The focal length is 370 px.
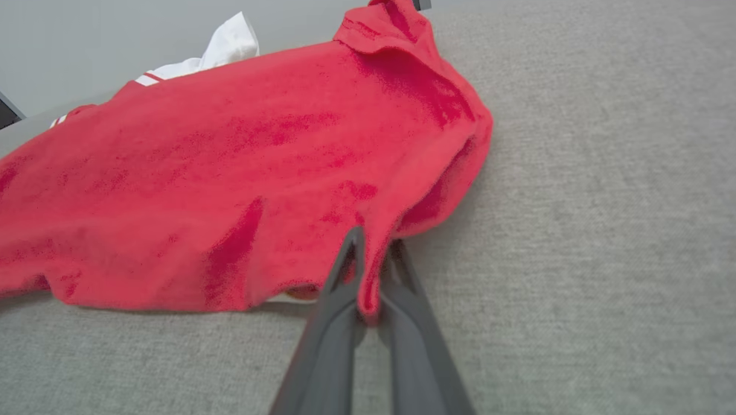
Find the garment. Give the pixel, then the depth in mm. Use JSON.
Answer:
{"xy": [237, 176], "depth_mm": 186}

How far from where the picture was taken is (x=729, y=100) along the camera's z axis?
141 mm

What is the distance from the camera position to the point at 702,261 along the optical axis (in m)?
0.103

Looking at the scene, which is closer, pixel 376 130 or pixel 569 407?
pixel 569 407

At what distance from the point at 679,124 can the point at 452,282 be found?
0.113m

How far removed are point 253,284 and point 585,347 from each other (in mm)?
112

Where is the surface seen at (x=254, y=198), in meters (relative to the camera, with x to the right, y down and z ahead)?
(-0.052, -0.004, 0.168)

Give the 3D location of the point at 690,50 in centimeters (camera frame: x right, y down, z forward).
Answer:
(15.8, -7.7, 17.0)

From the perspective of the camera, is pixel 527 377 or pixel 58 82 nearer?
pixel 527 377

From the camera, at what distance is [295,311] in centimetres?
13.1

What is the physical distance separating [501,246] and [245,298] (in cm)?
9.7

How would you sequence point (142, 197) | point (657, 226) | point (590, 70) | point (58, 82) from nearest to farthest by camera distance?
point (657, 226) < point (590, 70) < point (142, 197) < point (58, 82)

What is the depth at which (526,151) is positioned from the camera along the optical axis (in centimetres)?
15.0

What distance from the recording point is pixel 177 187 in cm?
19.4

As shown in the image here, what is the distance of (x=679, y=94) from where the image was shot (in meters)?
0.150

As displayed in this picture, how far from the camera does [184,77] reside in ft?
0.756

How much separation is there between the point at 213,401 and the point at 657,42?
258 mm

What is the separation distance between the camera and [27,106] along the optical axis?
2.849 feet
